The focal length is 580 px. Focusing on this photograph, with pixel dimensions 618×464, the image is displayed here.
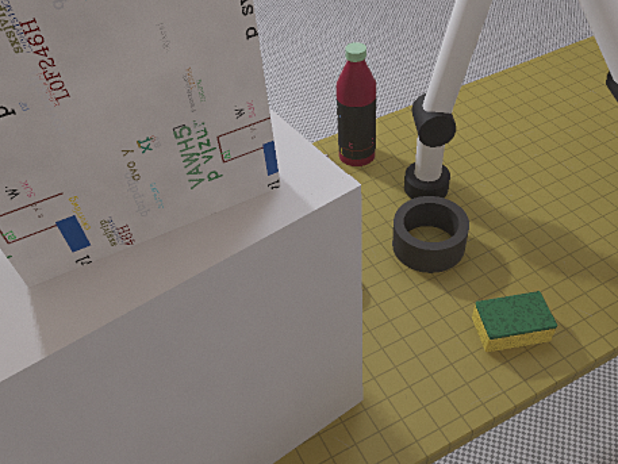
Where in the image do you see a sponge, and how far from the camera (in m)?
(513, 321), 0.699 m

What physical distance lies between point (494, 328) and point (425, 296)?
0.363 feet

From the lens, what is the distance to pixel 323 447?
645 mm

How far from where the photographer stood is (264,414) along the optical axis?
0.56m

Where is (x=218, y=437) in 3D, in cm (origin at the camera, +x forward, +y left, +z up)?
(53.0, 8.4, -19.0)

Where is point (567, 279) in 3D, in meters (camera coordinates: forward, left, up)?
(0.780, -0.350, -0.064)

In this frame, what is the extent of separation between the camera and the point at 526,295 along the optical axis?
72.4 cm

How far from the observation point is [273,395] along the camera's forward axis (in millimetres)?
545

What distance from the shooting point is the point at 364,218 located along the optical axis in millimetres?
887

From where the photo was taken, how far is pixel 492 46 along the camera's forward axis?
2.33 metres

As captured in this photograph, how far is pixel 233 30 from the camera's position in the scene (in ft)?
1.12

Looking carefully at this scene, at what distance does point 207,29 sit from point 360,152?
24.76 inches

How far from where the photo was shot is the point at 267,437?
58.9cm
